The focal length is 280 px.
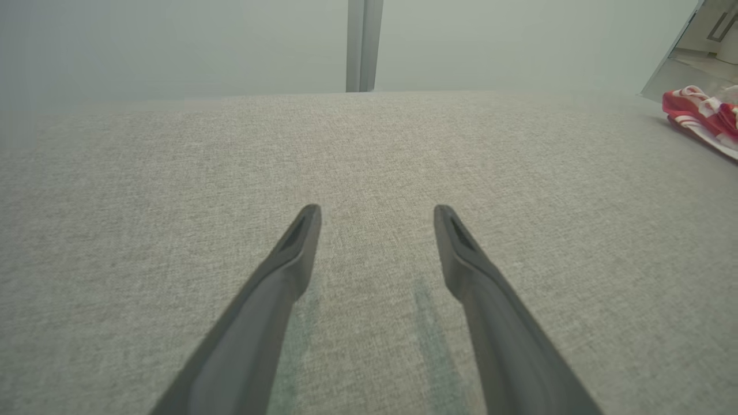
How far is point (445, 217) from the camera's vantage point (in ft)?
0.333

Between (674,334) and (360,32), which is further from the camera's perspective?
(360,32)

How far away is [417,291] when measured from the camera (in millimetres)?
120

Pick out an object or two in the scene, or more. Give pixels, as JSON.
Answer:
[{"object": "garment", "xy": [700, 116]}]

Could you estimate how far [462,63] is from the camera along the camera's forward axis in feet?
2.018

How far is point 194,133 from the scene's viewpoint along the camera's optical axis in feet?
0.636

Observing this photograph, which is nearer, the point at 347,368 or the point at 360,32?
the point at 347,368

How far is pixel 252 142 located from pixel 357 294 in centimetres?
13.2

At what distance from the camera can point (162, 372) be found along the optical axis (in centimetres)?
8.9

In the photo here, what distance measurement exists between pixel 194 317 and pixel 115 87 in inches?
21.07

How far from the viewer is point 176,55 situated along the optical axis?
43.9 cm

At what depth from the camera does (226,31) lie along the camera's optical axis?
0.442 meters

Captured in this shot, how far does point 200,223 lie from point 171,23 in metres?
0.449

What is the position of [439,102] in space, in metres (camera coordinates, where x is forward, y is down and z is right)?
(0.279, -0.097, 0.070)

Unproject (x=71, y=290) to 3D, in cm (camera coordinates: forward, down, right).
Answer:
(10.3, 3.6, -11.7)

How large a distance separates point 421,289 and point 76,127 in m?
0.258

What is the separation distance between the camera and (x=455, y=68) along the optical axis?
620 mm

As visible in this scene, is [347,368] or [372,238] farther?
[372,238]
